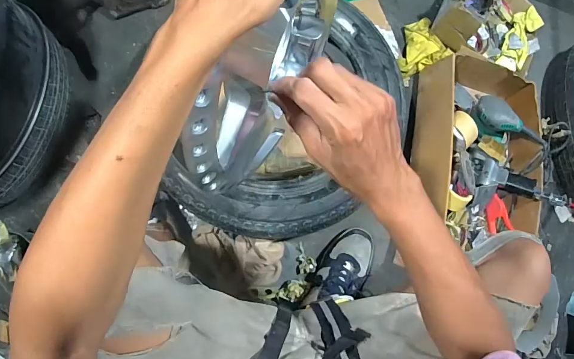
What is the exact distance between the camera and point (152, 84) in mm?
190

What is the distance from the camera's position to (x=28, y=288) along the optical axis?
0.17 metres

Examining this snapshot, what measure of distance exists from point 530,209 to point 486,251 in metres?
0.36

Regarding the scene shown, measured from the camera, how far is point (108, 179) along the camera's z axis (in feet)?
0.61

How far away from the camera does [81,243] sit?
180mm

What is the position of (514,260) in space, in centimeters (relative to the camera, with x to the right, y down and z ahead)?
(30.9, 11.3, 42.0)

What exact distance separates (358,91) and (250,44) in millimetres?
126

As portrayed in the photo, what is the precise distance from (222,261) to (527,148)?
764mm

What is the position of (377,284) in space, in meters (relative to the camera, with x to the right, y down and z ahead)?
(0.204, 0.233, 0.780)

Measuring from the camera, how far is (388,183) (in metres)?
0.32

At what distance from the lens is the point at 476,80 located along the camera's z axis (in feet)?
2.67

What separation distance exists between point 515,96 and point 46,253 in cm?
97.7

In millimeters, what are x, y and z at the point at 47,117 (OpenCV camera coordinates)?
(-499, -124, 650)

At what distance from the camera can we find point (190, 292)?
0.34 meters

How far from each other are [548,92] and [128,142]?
1092mm

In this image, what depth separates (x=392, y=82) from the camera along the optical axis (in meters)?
0.69

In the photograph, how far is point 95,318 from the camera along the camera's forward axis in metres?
0.20

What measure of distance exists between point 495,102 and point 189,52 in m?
0.76
